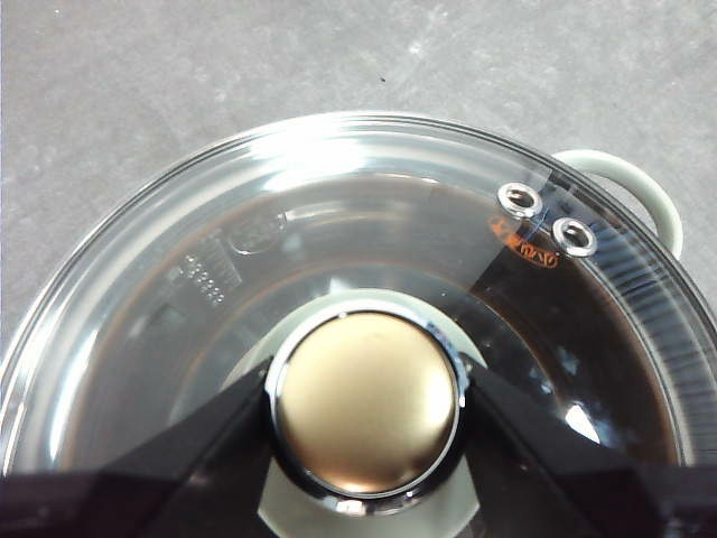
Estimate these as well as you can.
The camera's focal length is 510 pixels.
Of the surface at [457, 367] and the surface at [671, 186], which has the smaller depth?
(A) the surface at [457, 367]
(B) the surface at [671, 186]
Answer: (A) the surface at [457, 367]
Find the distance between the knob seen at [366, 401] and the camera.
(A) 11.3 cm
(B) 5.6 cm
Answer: (A) 11.3 cm
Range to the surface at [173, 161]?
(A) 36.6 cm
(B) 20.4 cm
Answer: (A) 36.6 cm
